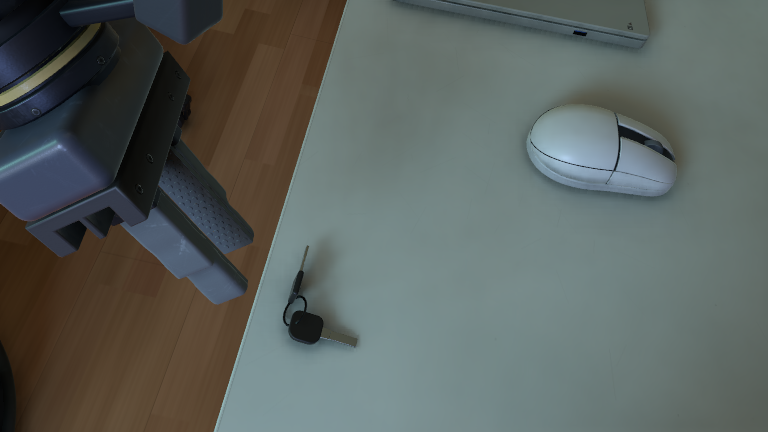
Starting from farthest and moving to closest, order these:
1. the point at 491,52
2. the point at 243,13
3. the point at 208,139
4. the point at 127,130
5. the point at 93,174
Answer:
1. the point at 243,13
2. the point at 208,139
3. the point at 491,52
4. the point at 127,130
5. the point at 93,174

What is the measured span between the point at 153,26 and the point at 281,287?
9.12 inches

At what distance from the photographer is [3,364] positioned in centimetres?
100.6

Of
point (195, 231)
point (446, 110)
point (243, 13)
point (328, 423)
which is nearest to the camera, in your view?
point (195, 231)

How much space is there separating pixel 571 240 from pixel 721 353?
0.128 m

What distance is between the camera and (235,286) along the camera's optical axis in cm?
33.9

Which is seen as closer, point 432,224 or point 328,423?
point 328,423

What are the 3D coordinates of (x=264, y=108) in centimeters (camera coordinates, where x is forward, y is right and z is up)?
(148.9, -27.1, 24.4)

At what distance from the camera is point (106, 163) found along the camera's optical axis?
252 mm

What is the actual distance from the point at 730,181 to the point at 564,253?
7.13 inches

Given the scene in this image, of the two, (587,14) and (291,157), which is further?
(291,157)

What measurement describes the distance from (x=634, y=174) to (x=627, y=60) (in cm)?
16.2

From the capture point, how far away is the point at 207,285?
0.337 meters

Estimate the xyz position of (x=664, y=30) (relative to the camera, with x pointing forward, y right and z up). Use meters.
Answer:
(0.651, 0.278, 0.184)

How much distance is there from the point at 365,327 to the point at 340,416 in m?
0.060

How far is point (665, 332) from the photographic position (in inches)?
18.27

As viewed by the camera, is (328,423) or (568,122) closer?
(328,423)

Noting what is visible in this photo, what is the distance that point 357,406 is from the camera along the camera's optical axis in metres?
0.402

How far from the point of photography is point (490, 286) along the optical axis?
0.462m

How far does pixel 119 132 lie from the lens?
26.7 centimetres

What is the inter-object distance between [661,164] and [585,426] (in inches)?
8.63

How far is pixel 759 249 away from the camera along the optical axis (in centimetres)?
51.9

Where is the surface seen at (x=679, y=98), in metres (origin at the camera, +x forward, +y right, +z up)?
(0.600, 0.270, 0.108)
